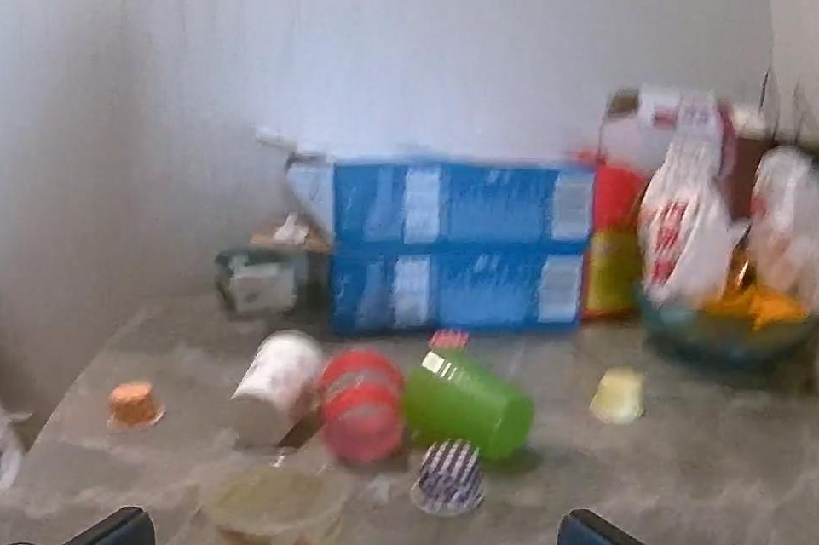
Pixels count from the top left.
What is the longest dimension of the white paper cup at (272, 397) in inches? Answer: 4.2 in
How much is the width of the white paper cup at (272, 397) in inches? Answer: 2.4 in
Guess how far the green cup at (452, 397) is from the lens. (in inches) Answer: 18.4 in
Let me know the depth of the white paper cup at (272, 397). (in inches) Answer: 19.3 in
